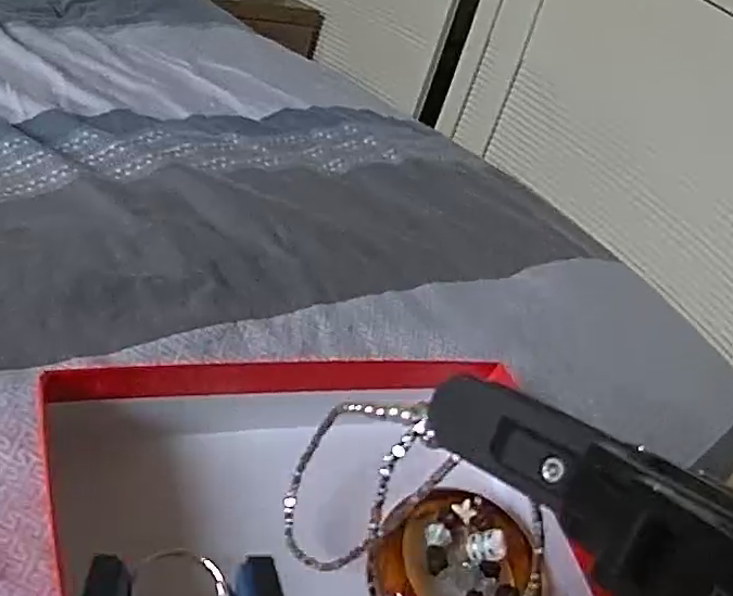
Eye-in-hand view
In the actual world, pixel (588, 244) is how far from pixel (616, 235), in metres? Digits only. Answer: 0.71
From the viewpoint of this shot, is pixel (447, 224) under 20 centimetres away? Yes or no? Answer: No.
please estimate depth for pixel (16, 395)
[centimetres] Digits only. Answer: 23
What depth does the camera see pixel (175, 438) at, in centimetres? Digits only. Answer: 25
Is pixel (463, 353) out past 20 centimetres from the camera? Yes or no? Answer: Yes.
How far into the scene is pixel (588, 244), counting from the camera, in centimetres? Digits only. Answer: 59
